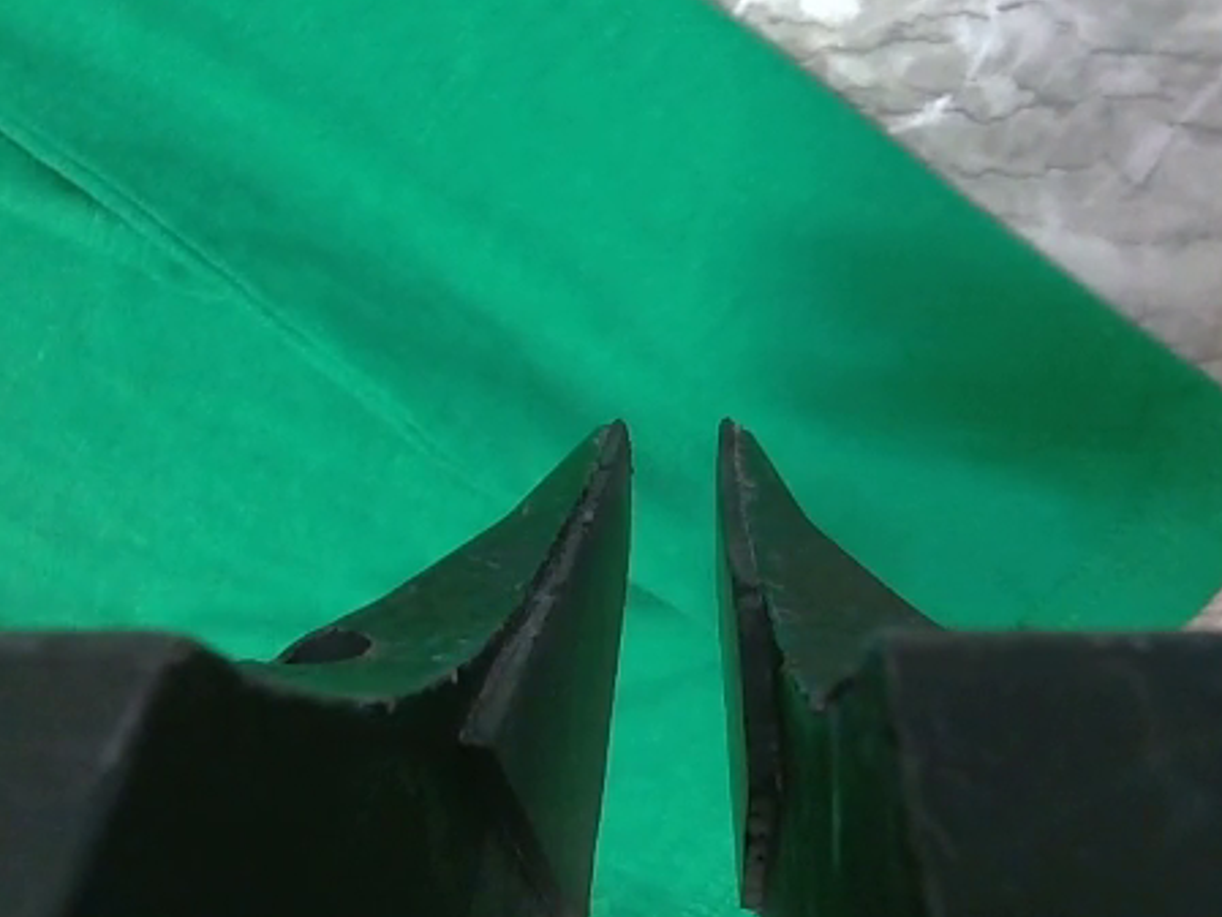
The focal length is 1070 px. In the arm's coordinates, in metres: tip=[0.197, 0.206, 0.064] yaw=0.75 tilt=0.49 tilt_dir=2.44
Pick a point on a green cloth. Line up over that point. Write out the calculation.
Green cloth: at (278, 175)
Spot straight below the gripper: (700, 312)
Error right in the picture ≈ -0.077 m
Error up in the picture ≈ 0.025 m
Picture right, in the arm's axes = (cos(yaw), sin(yaw)) = (cos(0.75), sin(0.75)) = (0.732, 0.682)
Picture up, in the arm's axes = (-sin(yaw), cos(yaw)) = (-0.682, 0.732)
Move = error right × picture right + error up × picture up = -0.077 × (0.732, 0.682) + 0.025 × (-0.682, 0.732) = (-0.073, -0.034) m
Target = tip + move = (0.197, 0.206) + (-0.073, -0.034) = (0.124, 0.172) m
Length of the move = √((-0.073)² + (-0.034)²) = 0.081 m
Lined up already (within 0.02 m)? 0.081 ≥ 0.02, so no
